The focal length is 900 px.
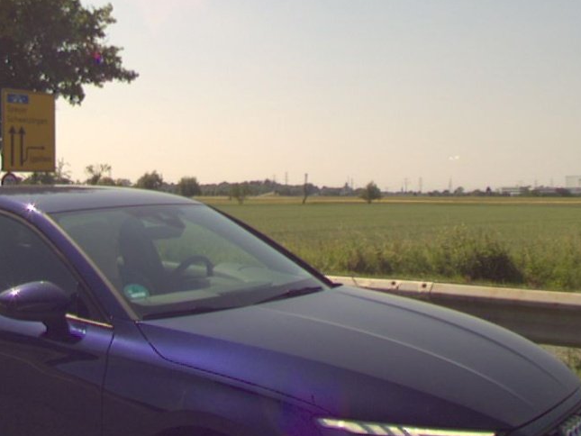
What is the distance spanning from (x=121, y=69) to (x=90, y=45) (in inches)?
102

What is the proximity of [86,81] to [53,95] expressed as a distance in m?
1.37

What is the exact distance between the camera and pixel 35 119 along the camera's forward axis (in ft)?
81.1

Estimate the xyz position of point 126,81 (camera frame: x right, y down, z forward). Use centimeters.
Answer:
(-527, -420, 2789)

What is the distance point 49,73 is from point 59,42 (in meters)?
1.00

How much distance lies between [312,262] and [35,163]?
21699 millimetres

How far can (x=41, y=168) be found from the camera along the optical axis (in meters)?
24.9

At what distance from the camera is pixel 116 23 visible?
2912cm

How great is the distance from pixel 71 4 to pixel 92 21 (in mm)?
835

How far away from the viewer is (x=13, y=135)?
23.7 m

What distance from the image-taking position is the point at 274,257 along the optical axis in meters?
4.38

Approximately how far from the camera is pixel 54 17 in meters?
26.2

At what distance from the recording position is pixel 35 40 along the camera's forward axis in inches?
1122

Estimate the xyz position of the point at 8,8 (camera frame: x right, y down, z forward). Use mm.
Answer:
(-8118, -5814, 24564)

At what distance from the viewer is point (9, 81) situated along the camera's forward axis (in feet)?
96.2

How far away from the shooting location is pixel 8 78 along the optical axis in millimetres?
29051

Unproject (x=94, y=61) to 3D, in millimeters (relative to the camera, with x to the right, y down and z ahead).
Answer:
(-6218, -4742, 27412)
